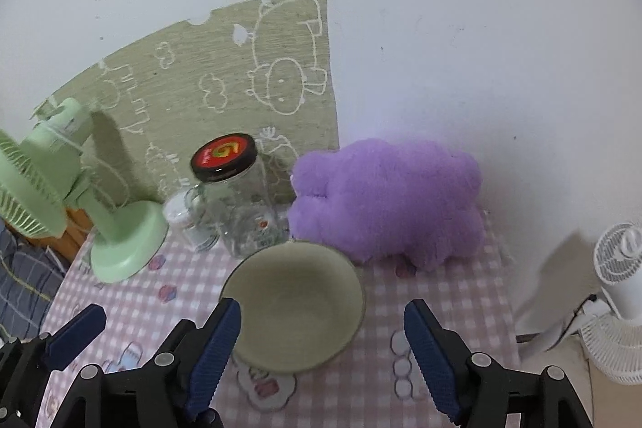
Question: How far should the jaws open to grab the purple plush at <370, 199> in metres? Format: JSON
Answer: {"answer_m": 0.12}

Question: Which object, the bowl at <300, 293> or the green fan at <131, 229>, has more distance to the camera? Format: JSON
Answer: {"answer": "green fan"}

